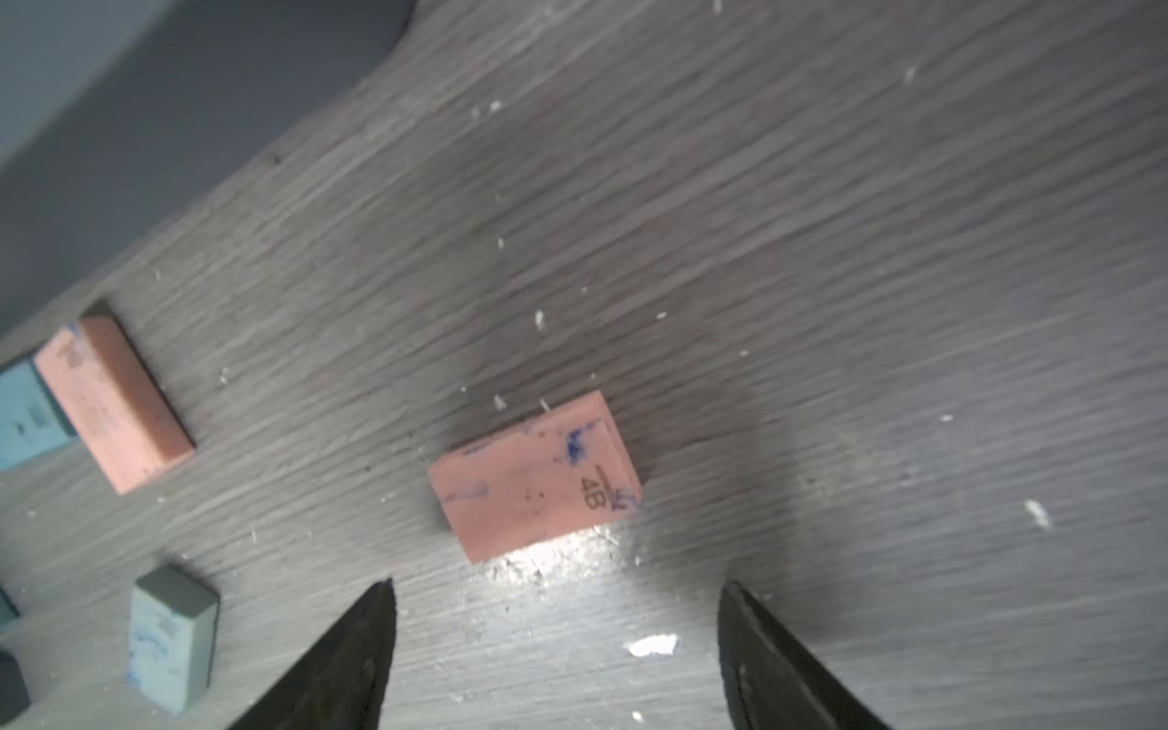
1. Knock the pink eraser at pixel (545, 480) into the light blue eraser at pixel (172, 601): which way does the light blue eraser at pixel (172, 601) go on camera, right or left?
Left
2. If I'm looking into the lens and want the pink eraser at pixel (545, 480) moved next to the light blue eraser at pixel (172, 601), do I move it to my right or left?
Right
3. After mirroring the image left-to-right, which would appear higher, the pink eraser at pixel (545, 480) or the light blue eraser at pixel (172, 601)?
The pink eraser
